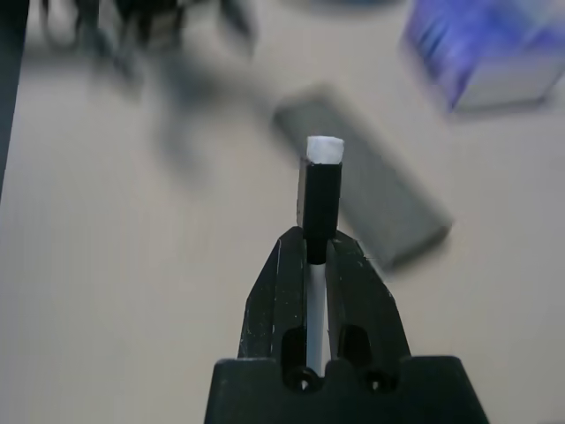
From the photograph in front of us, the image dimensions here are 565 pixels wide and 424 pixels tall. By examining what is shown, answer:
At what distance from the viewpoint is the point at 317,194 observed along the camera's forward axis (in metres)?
0.115

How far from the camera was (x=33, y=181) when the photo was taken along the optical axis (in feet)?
0.842

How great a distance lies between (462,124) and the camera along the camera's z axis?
31.4 cm

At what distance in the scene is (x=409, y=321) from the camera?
0.715 ft

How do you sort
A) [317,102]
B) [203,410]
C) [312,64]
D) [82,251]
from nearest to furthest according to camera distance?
[203,410] → [82,251] → [317,102] → [312,64]

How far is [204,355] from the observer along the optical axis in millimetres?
202

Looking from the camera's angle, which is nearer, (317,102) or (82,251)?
(82,251)

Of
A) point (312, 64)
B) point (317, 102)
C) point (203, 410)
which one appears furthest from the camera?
point (312, 64)

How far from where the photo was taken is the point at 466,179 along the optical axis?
0.280m

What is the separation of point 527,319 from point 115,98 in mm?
363

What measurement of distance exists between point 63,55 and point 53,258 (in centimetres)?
22.5

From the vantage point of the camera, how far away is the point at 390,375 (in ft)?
0.220

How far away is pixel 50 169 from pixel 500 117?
391mm

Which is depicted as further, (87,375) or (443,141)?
(443,141)

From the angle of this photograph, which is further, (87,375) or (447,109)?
(447,109)

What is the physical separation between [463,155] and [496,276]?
4.26 inches

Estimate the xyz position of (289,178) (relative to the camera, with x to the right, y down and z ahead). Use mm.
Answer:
(8, -26, 271)

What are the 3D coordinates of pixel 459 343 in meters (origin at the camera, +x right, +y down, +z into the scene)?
(0.111, 0.081, 0.213)

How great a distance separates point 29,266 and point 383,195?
239 mm

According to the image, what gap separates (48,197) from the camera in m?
0.251

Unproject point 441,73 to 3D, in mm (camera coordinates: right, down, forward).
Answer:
(147, -126, 311)

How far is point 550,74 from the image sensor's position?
30.3 centimetres

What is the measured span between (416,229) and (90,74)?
0.318 m
